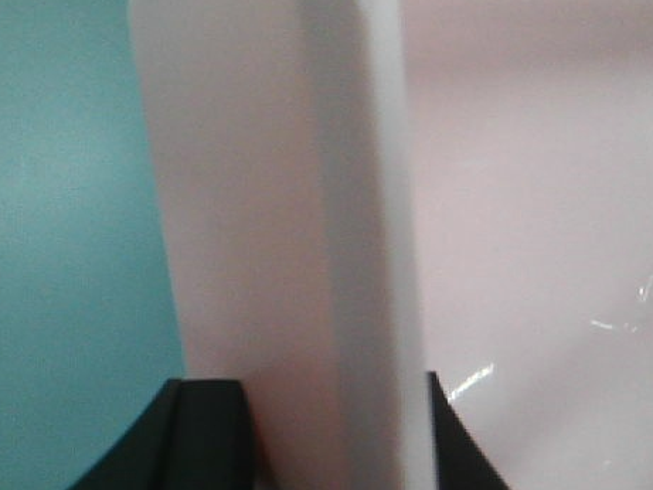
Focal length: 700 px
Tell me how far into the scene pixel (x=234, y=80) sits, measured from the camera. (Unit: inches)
3.9
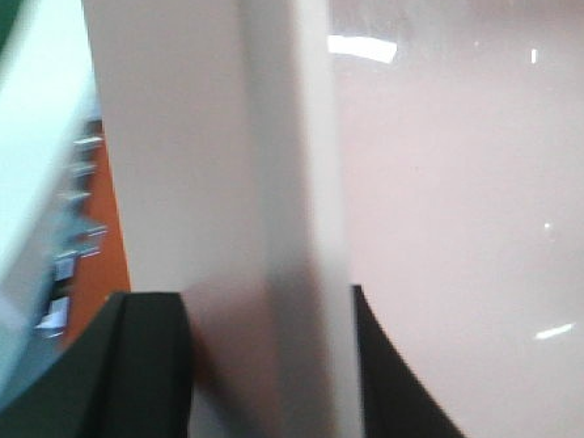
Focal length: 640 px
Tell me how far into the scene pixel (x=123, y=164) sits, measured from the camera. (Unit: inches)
5.7
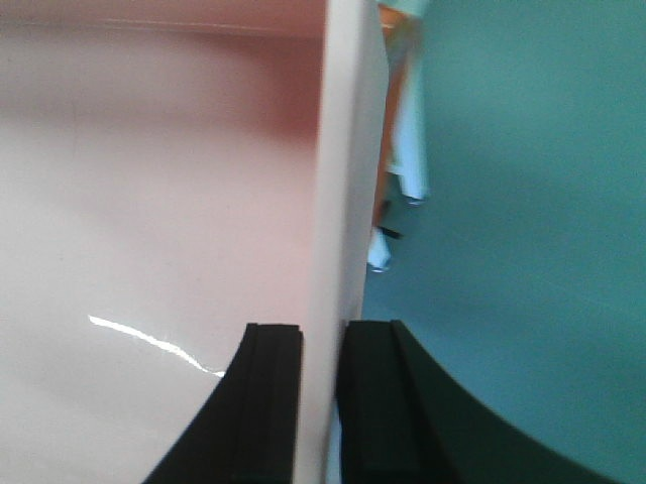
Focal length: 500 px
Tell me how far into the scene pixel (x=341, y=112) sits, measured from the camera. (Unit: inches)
4.1
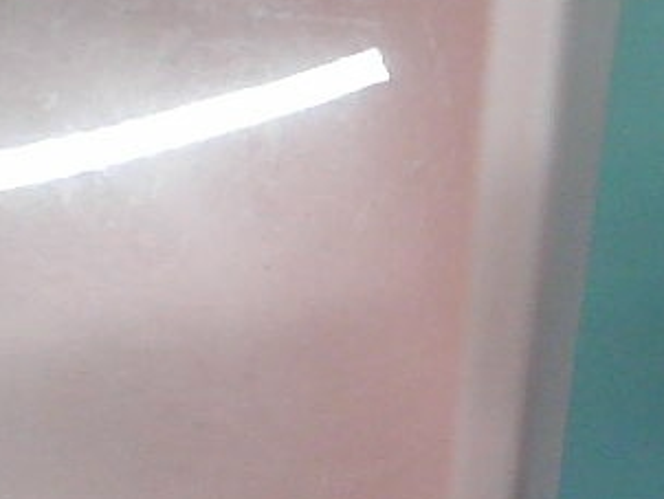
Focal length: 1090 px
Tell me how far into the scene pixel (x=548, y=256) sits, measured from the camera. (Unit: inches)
4.8
